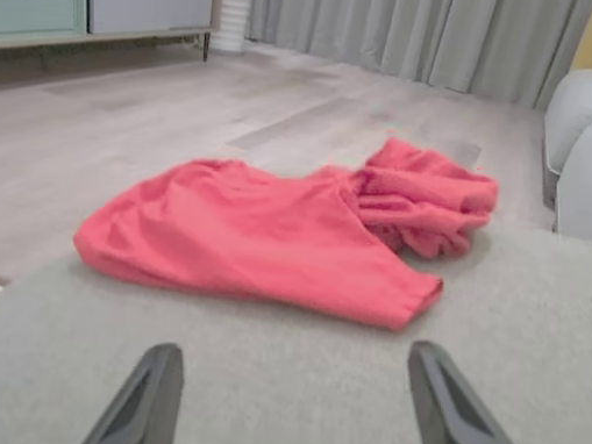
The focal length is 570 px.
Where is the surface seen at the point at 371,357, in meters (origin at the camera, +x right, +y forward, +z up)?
(0.036, 0.266, -0.065)

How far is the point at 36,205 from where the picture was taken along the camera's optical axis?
1.24m

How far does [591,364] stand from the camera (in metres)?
0.28

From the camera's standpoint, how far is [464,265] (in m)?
0.37

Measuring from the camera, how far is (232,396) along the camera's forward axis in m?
0.23

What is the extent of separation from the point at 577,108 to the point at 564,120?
0.06m

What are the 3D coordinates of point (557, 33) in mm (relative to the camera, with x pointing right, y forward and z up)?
(1507, 3469, 1076)

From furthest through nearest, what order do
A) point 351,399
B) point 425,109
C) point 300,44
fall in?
1. point 300,44
2. point 425,109
3. point 351,399

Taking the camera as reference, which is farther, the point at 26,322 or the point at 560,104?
the point at 560,104

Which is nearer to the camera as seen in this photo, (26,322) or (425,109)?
(26,322)

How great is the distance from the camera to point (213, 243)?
0.31 meters

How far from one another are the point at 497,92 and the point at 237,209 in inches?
143.26

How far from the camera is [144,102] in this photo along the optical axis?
2.17m

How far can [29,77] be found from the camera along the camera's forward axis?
222.8 cm

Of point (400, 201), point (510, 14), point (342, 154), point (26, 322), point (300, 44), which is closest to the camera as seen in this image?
point (26, 322)

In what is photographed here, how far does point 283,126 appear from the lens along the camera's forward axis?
2.19 metres

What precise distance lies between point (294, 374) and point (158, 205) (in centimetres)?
15.1

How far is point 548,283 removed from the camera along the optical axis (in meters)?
0.37

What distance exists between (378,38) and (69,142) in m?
2.65

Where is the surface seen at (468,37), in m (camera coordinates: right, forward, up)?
(1.034, 3.631, 1.093)

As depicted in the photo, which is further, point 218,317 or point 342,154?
point 342,154

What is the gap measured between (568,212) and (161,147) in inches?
43.74

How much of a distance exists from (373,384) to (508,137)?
2637 mm
